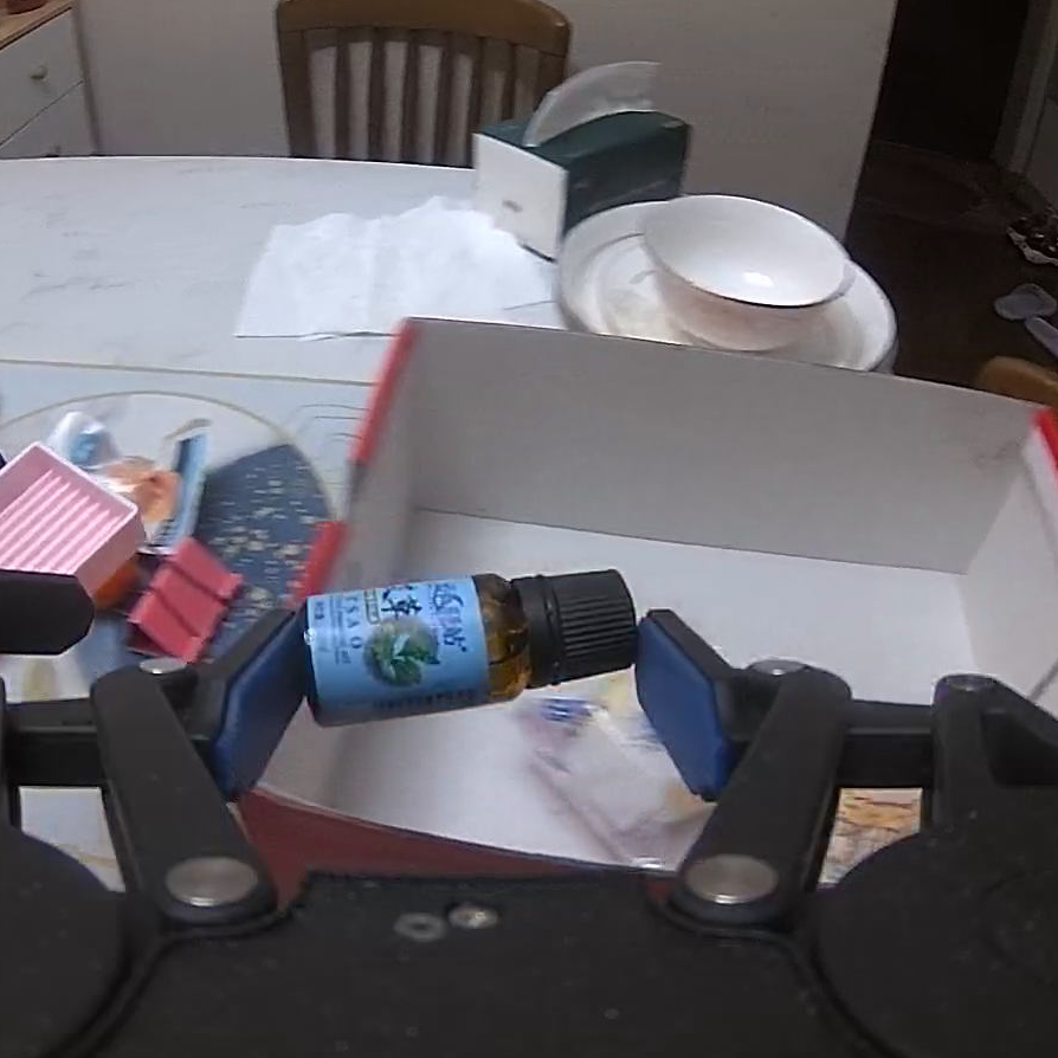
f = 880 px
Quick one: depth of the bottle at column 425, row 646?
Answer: The depth is 139 mm.
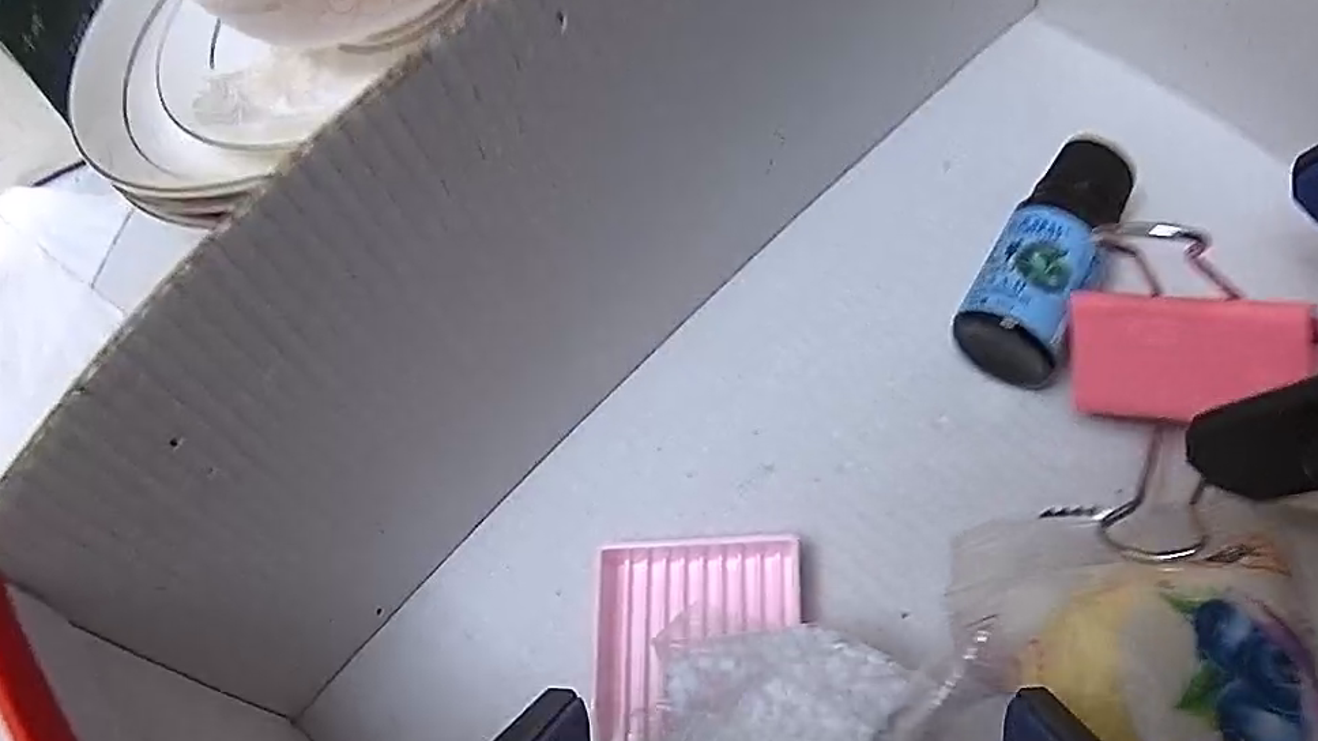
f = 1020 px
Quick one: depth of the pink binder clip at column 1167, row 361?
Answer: The depth is 193 mm.
